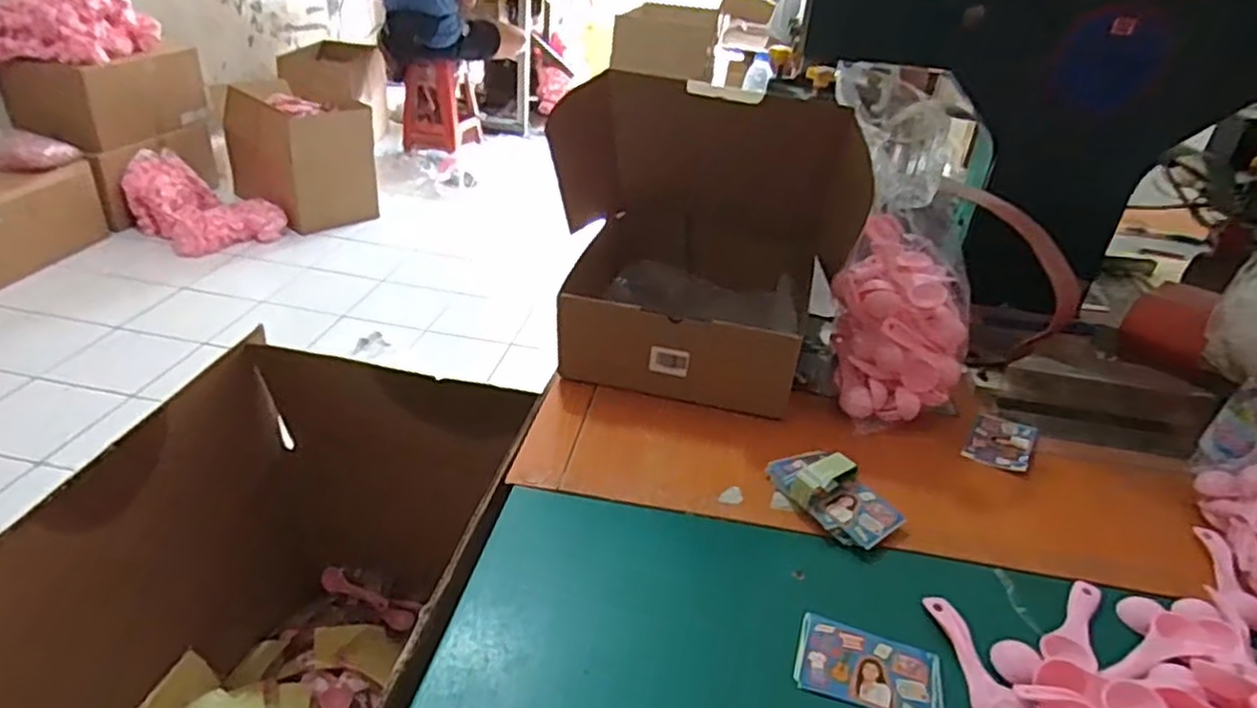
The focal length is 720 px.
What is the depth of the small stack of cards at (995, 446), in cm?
77.2
